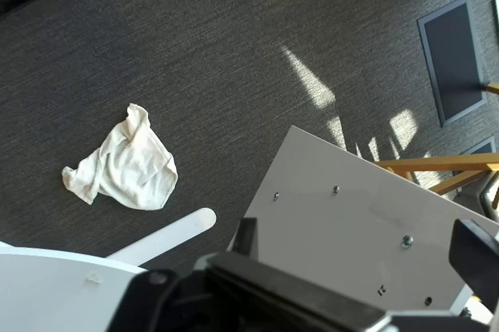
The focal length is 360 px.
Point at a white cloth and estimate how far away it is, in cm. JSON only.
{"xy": [128, 171], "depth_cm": 116.2}
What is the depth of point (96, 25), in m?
1.03
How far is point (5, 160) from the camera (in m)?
1.06
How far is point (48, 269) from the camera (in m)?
0.46
